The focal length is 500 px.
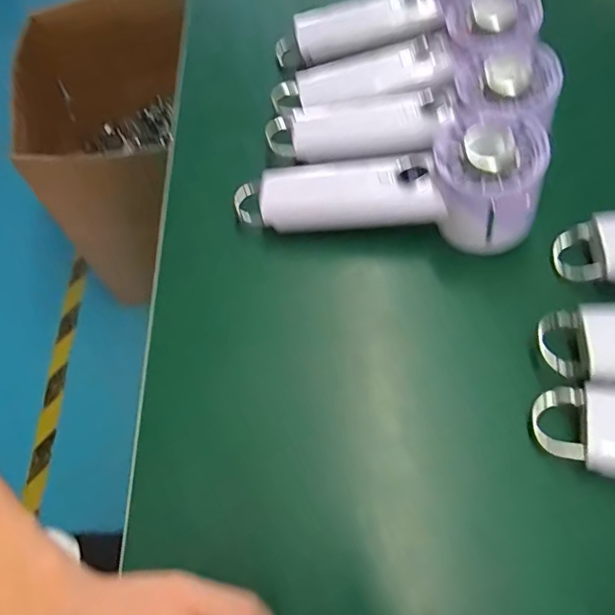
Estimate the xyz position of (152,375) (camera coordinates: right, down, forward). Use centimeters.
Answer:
(-13.9, 6.1, 44.9)

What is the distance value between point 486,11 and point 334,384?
11.54 inches

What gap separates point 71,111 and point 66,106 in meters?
0.015

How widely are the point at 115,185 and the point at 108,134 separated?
15.53 inches

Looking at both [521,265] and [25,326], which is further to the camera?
[25,326]

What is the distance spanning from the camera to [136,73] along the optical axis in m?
1.149

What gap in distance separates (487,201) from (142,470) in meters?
0.357

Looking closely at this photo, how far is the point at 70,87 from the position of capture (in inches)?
44.61

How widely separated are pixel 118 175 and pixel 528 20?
0.755 m

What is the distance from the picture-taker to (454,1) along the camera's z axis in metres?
0.368

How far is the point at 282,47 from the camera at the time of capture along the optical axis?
448mm

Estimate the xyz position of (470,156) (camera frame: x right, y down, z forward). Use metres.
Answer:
(0.095, -0.088, 0.292)

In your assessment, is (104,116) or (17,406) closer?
(104,116)

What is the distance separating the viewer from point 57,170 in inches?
34.73

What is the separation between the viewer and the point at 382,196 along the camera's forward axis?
0.321m

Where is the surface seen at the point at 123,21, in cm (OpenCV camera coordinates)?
(-39.1, -60.9, 106.5)

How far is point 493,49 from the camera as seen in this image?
0.334 meters

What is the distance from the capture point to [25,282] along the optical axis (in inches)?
87.55

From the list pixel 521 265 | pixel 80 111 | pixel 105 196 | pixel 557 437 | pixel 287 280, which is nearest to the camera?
pixel 557 437

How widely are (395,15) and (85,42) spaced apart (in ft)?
3.057

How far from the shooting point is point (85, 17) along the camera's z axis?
104.2 cm

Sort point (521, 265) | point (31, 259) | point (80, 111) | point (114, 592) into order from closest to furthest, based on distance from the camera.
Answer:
point (114, 592), point (521, 265), point (80, 111), point (31, 259)
